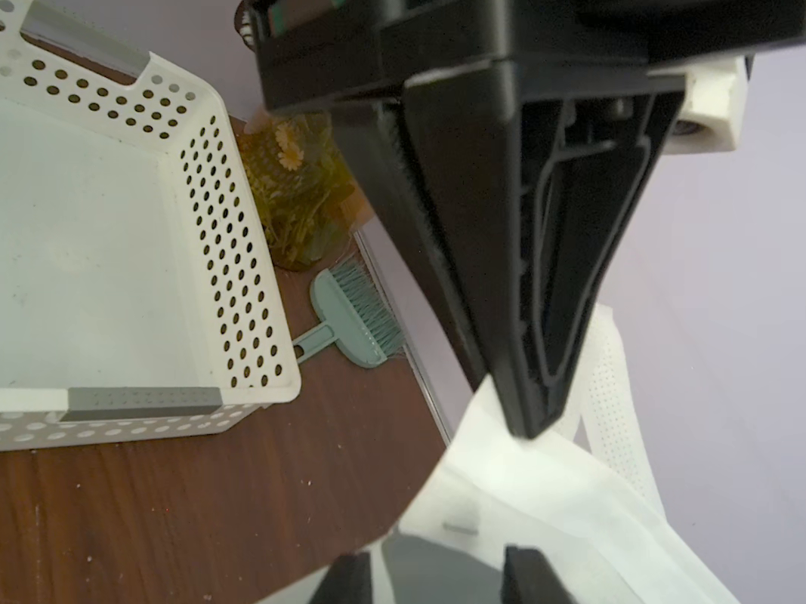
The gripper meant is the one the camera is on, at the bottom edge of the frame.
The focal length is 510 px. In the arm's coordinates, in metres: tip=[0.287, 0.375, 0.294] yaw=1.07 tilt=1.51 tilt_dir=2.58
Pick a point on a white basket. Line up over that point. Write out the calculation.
White basket: pixel (219, 213)
Going straight down, the gripper lands: below the picture
Error right in the picture ≈ -0.061 m
Error up in the picture ≈ 0.372 m
Picture right, in the arm's axes = (cos(yaw), sin(yaw)) = (cos(1.07), sin(1.07)) = (0.480, 0.877)
Picture up, in the arm's axes = (-sin(yaw), cos(yaw)) = (-0.877, 0.480)
Move = error right × picture right + error up × picture up = -0.061 × (0.480, 0.877) + 0.372 × (-0.877, 0.480) = (-0.356, 0.125) m
Goal = tip + move = (0.287, 0.375) + (-0.356, 0.125) = (-0.069, 0.500) m
Distance to move = √((-0.356)² + 0.125²) = 0.377 m
Lined up already (within 0.02 m)? 0.377 ≥ 0.02, so no
